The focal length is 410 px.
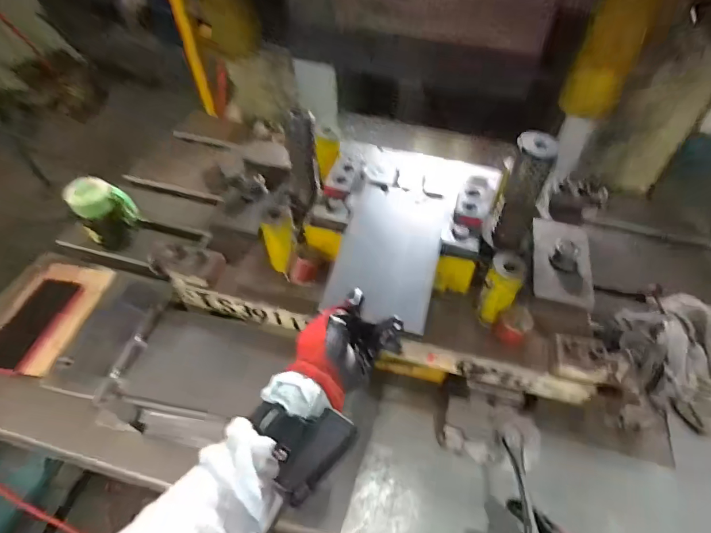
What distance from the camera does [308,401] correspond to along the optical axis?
0.353 meters

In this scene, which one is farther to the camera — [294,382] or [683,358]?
[683,358]

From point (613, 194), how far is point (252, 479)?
949mm

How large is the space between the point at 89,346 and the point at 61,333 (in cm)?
18.8

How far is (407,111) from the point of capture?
217.8cm

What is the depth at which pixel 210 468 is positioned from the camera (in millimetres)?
318

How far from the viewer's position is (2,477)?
44.54 inches

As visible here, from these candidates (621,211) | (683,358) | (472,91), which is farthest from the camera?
(472,91)

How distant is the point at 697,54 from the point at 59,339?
1.165 meters

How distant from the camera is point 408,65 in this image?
6.662 feet

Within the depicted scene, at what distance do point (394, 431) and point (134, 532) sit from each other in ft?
1.130

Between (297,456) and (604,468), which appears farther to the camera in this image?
(604,468)

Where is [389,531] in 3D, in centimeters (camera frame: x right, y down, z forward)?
(4.3, 33.1, 50.6)

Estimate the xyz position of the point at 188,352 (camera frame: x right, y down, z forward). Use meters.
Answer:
(-0.220, 0.114, 0.559)

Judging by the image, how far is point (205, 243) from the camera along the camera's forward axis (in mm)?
646

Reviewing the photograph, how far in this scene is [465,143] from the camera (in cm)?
140.3

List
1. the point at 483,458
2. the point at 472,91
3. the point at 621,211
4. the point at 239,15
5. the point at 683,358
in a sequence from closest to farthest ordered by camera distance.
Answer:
the point at 239,15, the point at 483,458, the point at 683,358, the point at 621,211, the point at 472,91

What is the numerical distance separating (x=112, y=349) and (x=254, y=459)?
31.4 centimetres

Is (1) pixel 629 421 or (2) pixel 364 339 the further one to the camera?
(1) pixel 629 421

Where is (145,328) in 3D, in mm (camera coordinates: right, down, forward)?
(-271, 81, 551)

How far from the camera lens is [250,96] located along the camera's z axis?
103.8 cm

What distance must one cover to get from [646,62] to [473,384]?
2.259ft

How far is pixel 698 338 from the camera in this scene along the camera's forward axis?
0.615m
